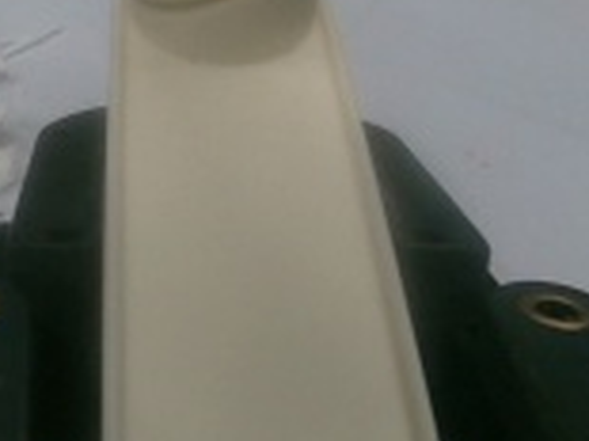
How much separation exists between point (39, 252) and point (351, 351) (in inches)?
1.21

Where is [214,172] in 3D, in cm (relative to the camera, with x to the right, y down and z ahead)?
(-0.9, -0.5, 8.7)

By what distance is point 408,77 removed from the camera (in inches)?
12.27

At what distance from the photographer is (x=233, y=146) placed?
9.0cm

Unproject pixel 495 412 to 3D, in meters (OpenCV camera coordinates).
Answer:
(0.016, 0.016, 0.073)

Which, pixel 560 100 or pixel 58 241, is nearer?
pixel 58 241

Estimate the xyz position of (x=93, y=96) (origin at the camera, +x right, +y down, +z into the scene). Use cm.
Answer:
(-7.1, -4.3, 28.0)

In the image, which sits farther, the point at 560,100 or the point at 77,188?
the point at 560,100

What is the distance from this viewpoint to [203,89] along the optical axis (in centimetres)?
9.4

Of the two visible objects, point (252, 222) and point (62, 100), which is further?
point (62, 100)

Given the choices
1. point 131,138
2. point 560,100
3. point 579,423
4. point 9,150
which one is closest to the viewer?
point 579,423

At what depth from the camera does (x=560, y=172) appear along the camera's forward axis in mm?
289

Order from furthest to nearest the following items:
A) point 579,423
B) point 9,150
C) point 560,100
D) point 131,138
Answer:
point 560,100 → point 9,150 → point 131,138 → point 579,423

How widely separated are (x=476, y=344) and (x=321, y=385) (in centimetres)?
1.5

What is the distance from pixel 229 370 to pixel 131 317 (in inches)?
0.40

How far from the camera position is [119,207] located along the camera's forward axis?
8.2 cm

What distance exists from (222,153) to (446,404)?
0.03 m

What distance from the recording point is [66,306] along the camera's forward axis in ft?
0.26

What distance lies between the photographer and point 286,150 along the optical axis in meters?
0.09

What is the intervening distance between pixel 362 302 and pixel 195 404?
0.061 ft

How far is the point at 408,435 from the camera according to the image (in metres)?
0.07

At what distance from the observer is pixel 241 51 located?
97 mm
